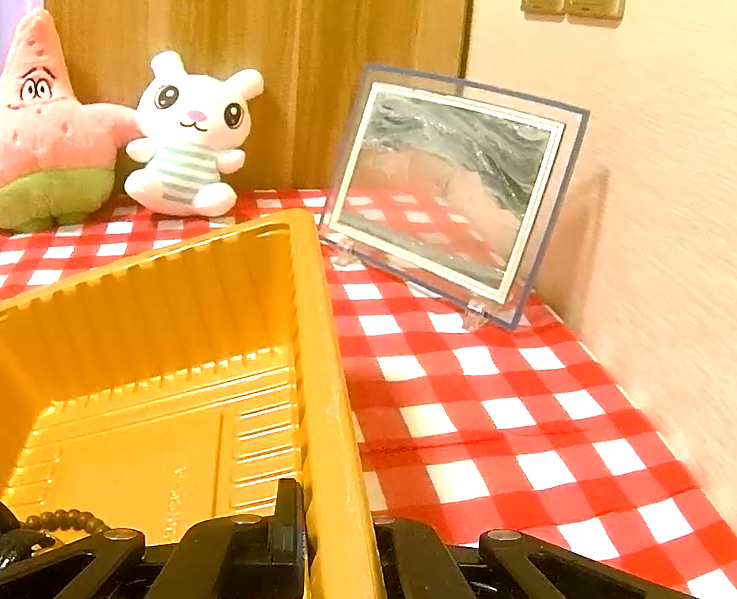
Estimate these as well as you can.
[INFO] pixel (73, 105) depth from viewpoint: 0.520 meters.
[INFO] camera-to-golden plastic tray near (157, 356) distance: 0.266 meters.
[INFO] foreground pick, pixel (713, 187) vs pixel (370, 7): Pixel (713, 187).
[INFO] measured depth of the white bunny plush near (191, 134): 0.548 meters.
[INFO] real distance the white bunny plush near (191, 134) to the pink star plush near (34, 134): 0.162 meters.
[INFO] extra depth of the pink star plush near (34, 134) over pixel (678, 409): 0.154 meters.
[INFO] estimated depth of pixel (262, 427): 0.218 meters.
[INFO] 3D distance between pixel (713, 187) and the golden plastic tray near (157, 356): 0.331 meters.
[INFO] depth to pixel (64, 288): 0.252 meters.
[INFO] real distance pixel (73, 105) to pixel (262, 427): 0.478 meters.
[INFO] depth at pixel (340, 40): 0.623 meters.
